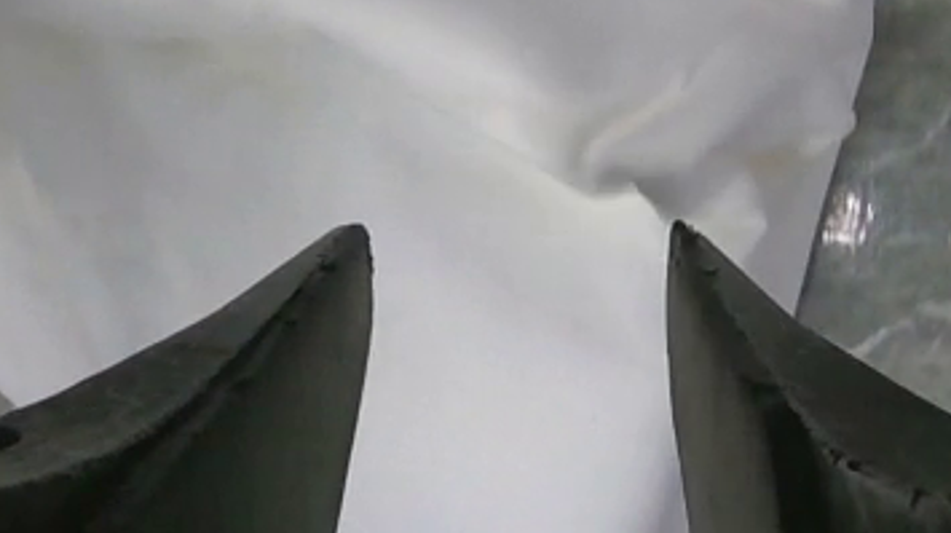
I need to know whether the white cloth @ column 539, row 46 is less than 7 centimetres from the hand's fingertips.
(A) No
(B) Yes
(B) Yes
